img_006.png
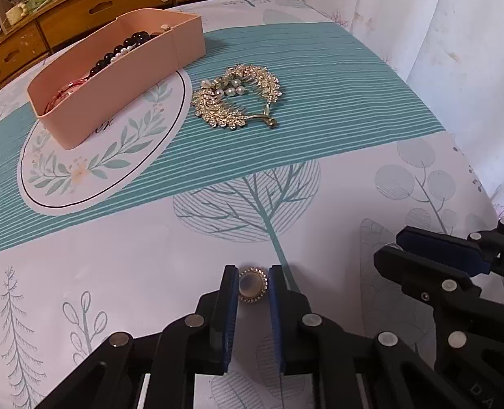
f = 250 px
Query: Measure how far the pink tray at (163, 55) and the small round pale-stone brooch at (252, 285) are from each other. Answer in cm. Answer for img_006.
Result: 21.1
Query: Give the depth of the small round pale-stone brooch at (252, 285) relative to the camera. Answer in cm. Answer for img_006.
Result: 12.9
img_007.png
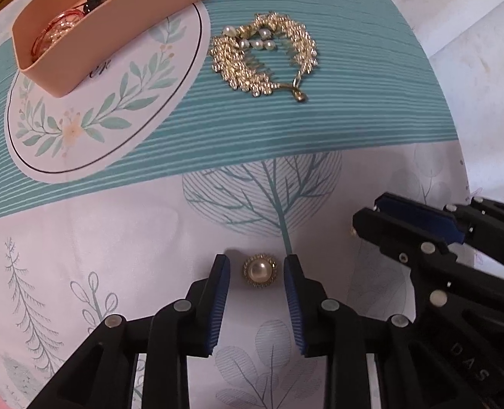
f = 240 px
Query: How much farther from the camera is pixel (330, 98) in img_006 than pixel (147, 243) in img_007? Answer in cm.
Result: 7.5
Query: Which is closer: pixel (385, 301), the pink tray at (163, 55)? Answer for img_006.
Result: pixel (385, 301)
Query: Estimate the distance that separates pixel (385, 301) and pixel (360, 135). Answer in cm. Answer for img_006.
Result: 12.6
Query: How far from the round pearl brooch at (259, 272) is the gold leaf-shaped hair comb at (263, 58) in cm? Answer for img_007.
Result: 13.9
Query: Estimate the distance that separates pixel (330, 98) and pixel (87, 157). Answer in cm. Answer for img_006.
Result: 21.5
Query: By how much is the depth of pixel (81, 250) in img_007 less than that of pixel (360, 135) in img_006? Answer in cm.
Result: 6.2
